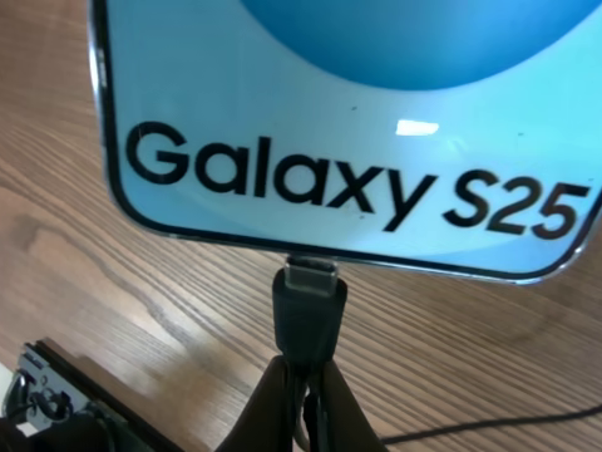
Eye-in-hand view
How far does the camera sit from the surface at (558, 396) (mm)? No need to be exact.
281
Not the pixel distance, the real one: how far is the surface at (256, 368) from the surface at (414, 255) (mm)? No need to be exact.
340
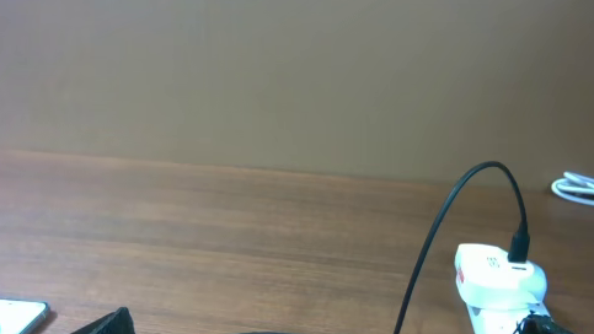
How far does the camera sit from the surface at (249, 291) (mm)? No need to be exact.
380
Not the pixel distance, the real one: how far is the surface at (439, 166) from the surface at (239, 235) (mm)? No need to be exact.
334
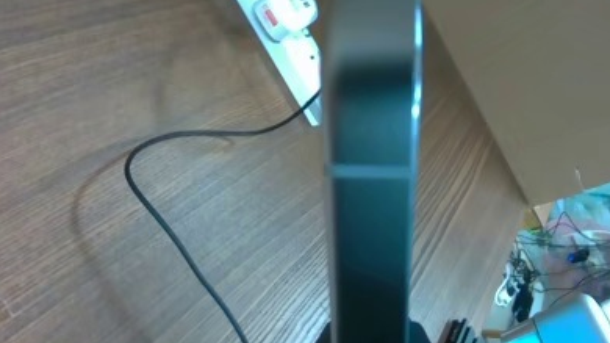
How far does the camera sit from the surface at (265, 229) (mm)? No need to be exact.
497
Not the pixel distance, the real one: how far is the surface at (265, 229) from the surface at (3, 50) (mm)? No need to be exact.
249
